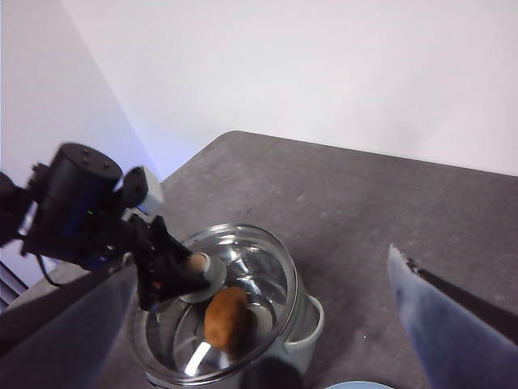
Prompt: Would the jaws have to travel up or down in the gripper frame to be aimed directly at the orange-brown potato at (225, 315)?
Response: It's down in the gripper's frame.

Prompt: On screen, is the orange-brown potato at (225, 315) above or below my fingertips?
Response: In the photo, the orange-brown potato at (225, 315) is below the fingertips.

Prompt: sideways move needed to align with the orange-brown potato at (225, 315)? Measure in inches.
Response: 2.1 in left, approximately.

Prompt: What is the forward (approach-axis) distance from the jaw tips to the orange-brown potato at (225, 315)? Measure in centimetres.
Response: Looks like 29.3 cm.

